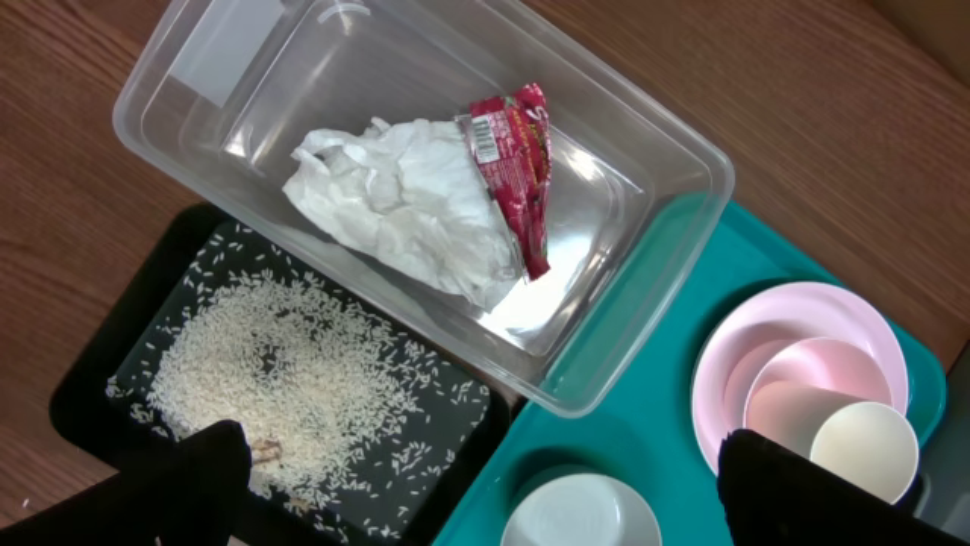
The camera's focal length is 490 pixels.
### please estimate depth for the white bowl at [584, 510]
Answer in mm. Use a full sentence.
The range from the camera to the white bowl at [584, 510] is 396mm.

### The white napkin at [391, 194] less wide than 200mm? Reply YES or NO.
YES

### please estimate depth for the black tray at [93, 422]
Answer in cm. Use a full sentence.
The black tray at [93, 422] sits 35.5cm from the camera.

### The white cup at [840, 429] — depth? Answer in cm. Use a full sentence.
In camera coordinates, the white cup at [840, 429] has a depth of 31.7cm.

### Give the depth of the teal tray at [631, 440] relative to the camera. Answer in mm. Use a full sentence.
The teal tray at [631, 440] appears at a camera distance of 402mm.

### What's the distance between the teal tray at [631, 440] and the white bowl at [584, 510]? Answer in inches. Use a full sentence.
The vector from the teal tray at [631, 440] to the white bowl at [584, 510] has a length of 2.7in.

